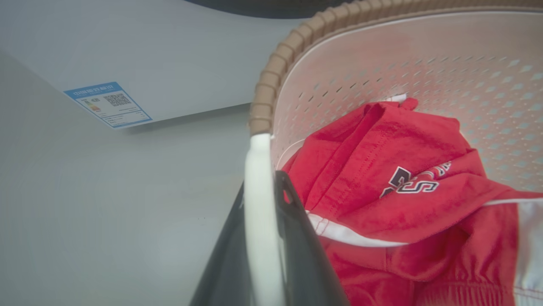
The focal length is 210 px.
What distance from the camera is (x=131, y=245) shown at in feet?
1.07

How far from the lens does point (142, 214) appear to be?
0.34 meters

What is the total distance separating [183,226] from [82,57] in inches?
10.36

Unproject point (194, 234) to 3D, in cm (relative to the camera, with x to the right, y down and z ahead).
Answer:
(-12.7, 11.9, 34.3)

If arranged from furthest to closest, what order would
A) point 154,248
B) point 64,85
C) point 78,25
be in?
point 154,248
point 64,85
point 78,25

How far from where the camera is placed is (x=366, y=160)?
0.16m

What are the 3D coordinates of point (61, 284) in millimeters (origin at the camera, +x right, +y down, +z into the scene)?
(-320, 186, 297)

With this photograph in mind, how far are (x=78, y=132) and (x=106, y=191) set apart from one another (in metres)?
0.13

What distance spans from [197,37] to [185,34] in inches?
0.51

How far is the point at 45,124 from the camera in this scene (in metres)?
0.37

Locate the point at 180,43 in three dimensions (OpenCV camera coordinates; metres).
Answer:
(-0.102, -0.135, 0.230)

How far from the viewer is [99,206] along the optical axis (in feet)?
1.12

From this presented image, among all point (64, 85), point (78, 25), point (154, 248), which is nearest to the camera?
point (78, 25)

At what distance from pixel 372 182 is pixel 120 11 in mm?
264

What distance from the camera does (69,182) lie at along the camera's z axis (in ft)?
1.14

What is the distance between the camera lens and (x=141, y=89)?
0.942 ft

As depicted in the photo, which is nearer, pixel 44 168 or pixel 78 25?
pixel 78 25

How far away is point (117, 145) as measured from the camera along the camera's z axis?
372mm

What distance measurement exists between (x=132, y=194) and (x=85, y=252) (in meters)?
0.11

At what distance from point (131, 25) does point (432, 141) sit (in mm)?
290

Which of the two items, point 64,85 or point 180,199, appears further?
point 180,199

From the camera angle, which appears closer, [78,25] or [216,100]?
[78,25]

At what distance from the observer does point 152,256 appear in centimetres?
32.5
